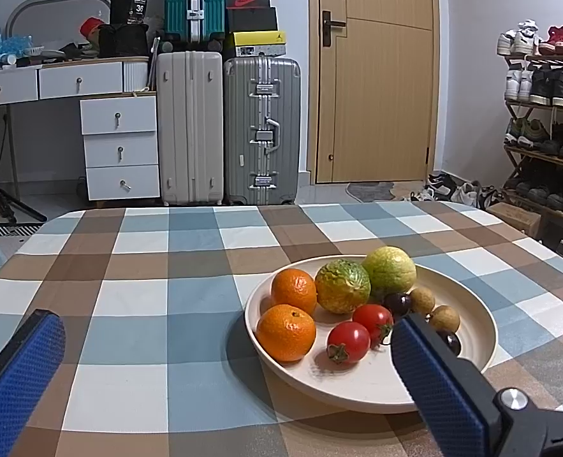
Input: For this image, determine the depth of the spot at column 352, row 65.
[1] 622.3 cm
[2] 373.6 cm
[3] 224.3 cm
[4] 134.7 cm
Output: 3
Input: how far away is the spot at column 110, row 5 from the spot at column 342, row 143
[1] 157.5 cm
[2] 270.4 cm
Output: 1
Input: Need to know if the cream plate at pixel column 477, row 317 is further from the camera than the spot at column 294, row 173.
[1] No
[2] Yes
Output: 1
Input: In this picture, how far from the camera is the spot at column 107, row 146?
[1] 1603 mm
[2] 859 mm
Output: 1
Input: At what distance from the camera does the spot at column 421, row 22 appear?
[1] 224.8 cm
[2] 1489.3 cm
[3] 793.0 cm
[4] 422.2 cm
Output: 1
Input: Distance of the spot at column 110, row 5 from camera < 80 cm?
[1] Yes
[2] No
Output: 2
